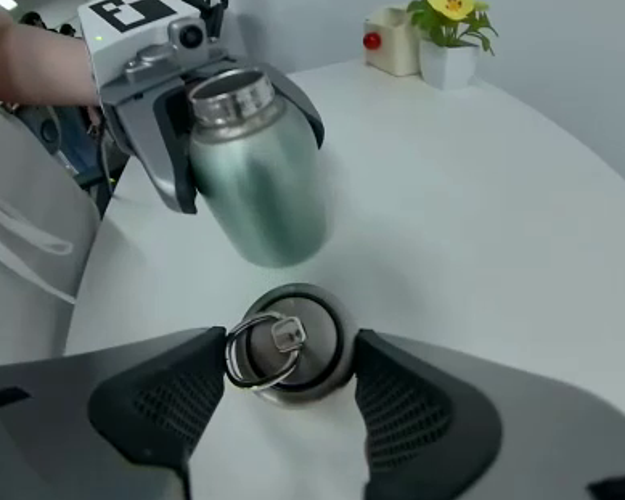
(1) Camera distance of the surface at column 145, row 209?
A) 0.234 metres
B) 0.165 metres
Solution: A)
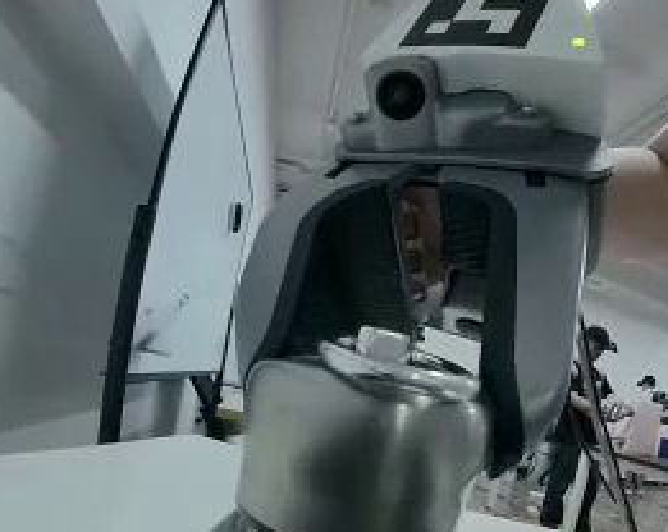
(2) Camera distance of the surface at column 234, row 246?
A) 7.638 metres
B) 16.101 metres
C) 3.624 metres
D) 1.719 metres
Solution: D)
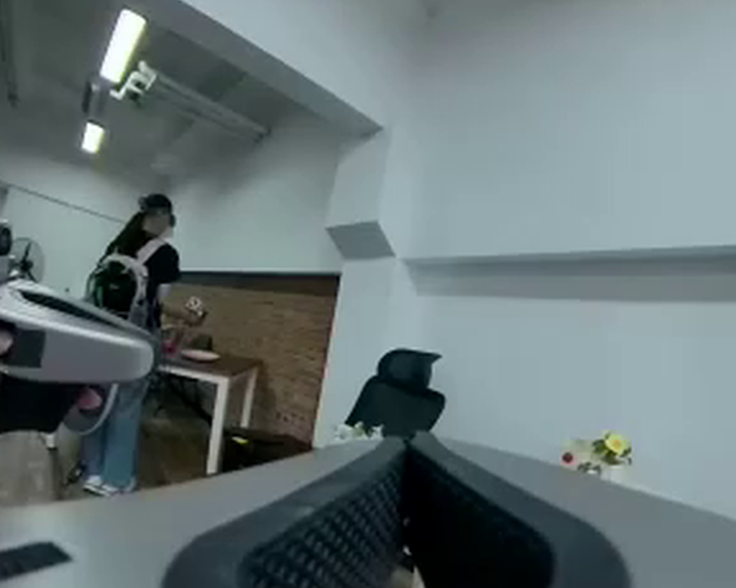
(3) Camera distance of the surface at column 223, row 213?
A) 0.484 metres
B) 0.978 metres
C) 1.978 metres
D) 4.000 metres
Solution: D)
